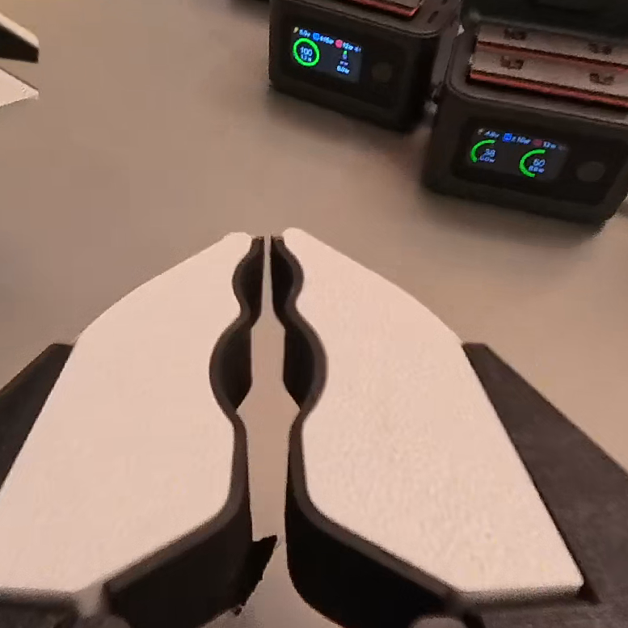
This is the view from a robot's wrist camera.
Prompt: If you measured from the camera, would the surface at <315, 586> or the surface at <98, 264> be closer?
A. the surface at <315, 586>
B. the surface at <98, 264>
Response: A.

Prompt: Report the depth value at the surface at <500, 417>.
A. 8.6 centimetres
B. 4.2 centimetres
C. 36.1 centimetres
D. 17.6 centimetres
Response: A.

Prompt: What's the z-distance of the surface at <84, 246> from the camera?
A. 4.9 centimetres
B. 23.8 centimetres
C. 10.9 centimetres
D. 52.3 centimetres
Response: B.

